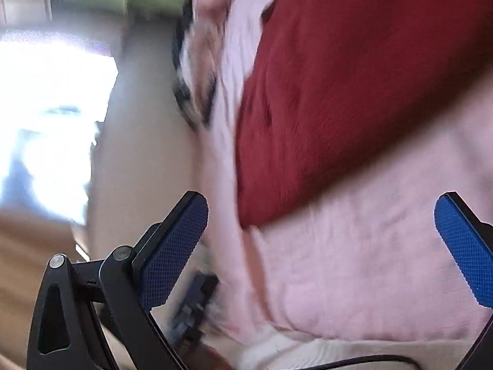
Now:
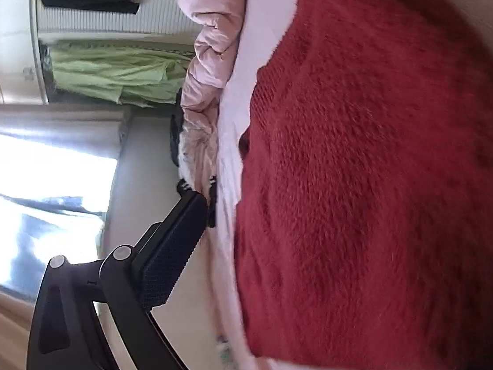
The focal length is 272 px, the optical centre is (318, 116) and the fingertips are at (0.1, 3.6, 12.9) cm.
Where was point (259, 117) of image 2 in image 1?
out of view
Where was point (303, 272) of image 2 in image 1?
[329, 65]
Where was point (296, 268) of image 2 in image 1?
[322, 67]
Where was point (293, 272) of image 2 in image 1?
[317, 74]
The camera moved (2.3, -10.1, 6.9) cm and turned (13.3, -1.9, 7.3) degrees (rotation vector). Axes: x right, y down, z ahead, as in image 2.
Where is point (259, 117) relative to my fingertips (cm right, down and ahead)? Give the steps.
In image 1: out of view, so can't triangulate
Estimated depth ≈ 26.8 cm
Right of the camera = (x - centre x) × depth / focal length = (259 - 318) × 26.8 / 272 = -5.8 cm
Down from the camera = (y - centre y) × depth / focal length = (117 - 116) × 26.8 / 272 = 0.1 cm
Offset = (right, down, depth) - fingertips = (-5.8, 0.1, 26.8) - (0.1, 3.6, 12.9) = (-5.9, -3.5, 13.9) cm
Between the fingers? no
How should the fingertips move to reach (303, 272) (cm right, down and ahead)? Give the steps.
In image 1: (329, 65)
Lens distortion: too large to triangulate
Estimated depth ≈ 15.0 cm
Right of the camera ≈ -1.0 cm
Down from the camera ≈ 9.8 cm
Offset = (right, down, depth) - fingertips = (-1.0, 9.8, 15.0) - (0.1, 3.6, 12.9) = (-1.1, 6.2, 2.1) cm
Between the fingers? no
